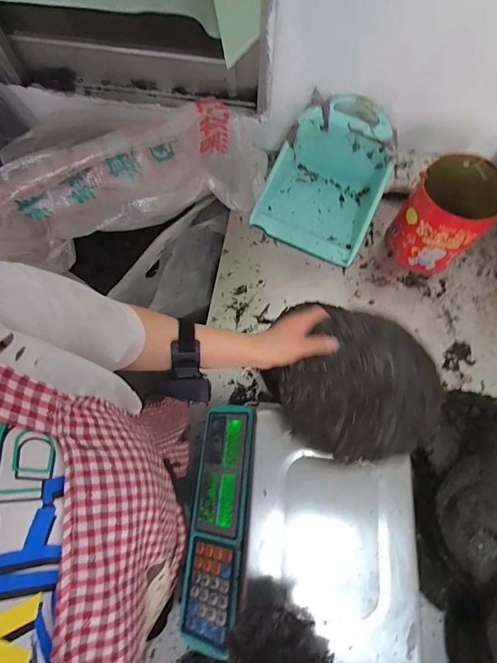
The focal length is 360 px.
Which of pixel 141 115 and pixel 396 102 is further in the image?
pixel 141 115

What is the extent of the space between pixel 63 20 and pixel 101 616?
0.976m

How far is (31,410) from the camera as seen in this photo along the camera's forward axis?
0.213 metres

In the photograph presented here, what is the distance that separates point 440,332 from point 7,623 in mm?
786

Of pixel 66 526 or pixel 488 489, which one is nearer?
pixel 66 526

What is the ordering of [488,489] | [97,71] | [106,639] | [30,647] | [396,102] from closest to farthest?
[30,647] < [106,639] < [488,489] < [396,102] < [97,71]

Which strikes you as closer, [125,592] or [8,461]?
[8,461]

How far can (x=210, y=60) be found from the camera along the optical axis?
2.474 ft

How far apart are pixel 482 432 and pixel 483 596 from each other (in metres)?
0.250

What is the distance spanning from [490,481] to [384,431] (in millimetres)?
301

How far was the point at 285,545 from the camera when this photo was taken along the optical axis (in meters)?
0.488

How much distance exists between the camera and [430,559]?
601 mm

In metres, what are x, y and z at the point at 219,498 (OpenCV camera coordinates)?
(-0.044, 0.255, 0.542)

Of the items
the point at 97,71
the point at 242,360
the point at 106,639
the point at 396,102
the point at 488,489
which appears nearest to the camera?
the point at 106,639

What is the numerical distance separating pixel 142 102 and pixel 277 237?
0.447 metres

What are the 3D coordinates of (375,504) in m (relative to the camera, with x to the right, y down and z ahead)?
(0.176, 0.240, 0.495)

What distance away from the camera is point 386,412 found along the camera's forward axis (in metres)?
0.449

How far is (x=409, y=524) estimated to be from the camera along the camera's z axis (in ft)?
1.618

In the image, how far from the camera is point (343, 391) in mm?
473

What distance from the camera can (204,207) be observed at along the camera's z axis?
2.795ft

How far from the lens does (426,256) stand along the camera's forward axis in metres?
0.741

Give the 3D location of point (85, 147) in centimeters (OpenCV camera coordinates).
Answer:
(-28.1, -31.7, 61.4)

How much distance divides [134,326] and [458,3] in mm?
760
